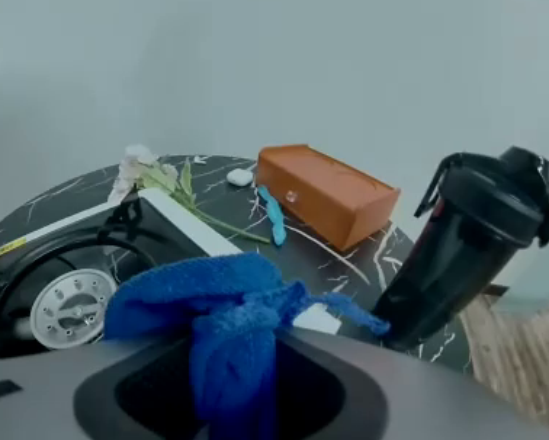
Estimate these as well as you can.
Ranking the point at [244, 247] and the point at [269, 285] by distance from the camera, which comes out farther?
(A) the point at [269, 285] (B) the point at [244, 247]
(B)
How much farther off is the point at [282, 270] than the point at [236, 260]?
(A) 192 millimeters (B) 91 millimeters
(A)
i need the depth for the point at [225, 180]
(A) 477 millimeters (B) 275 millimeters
(A)
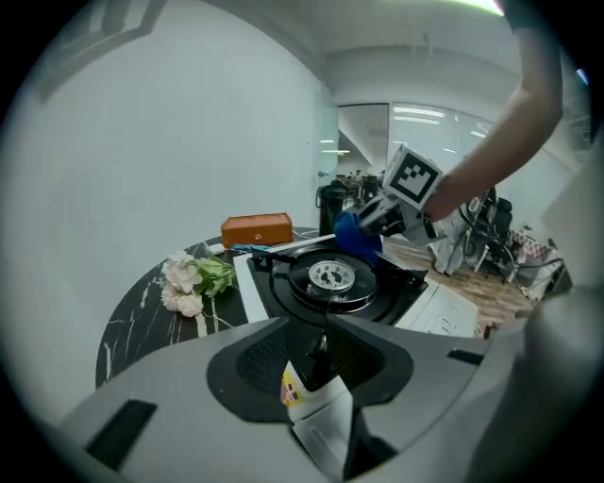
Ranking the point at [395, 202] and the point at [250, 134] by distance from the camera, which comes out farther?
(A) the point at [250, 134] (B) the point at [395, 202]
(A)
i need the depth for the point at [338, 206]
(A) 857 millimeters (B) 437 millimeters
(B)
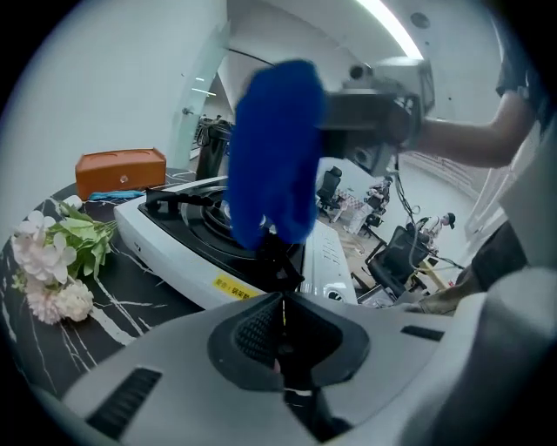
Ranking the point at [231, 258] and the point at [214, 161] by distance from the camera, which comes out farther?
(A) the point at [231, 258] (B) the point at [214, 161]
(B)
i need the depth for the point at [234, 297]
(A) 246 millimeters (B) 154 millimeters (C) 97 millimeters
(C)
